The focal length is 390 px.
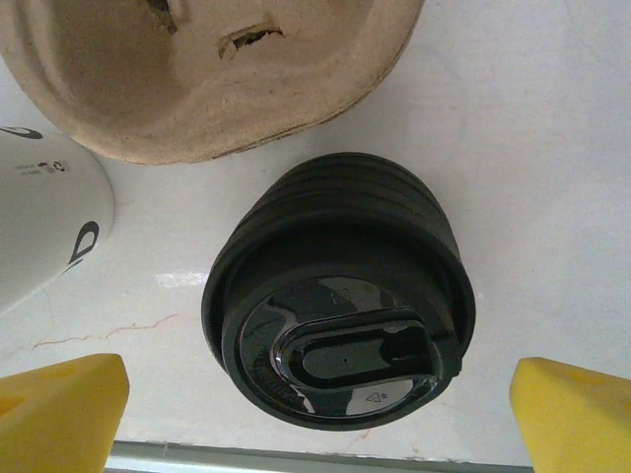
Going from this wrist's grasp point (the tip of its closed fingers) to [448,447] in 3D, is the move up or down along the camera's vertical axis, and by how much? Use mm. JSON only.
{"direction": "down", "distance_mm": 78}

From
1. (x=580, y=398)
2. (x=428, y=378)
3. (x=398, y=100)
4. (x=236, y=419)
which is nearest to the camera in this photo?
(x=580, y=398)

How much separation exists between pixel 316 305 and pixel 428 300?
0.099 ft

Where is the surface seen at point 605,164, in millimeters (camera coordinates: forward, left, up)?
(150, -114, 28)

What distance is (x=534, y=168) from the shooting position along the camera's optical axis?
15.4cm

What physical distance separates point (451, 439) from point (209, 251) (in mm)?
157

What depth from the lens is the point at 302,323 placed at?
0.111 metres

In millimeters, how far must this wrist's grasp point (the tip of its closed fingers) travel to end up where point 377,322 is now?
24

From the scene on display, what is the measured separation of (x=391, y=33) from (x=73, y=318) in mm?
215

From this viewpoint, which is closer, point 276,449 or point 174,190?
point 174,190

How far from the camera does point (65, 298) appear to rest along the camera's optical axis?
207 millimetres

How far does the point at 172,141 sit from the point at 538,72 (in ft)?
0.439

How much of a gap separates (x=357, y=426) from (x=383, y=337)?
41 mm

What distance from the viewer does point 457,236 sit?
16.6 cm

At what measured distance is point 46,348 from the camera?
0.220m

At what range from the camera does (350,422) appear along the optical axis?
0.426ft

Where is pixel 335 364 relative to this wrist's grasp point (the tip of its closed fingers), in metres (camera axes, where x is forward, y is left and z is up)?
(0.022, -0.005, -0.005)

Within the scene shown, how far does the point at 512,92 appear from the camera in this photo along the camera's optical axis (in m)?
0.146

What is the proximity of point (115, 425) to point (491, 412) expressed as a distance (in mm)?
175

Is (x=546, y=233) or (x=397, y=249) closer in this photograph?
(x=397, y=249)

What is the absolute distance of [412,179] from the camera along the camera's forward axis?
0.152 meters

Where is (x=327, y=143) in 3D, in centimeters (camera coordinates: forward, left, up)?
(16.2, -0.6, 3.9)

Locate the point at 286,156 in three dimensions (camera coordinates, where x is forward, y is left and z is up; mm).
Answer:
(166, 12, 34)

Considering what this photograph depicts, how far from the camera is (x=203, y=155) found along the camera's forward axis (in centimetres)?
9.8

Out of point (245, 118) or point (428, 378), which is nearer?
point (245, 118)

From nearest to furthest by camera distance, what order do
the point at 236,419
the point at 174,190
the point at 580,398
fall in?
the point at 580,398, the point at 174,190, the point at 236,419

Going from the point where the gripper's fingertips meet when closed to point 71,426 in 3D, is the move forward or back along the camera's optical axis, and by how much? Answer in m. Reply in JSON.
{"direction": "back", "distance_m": 0.019}
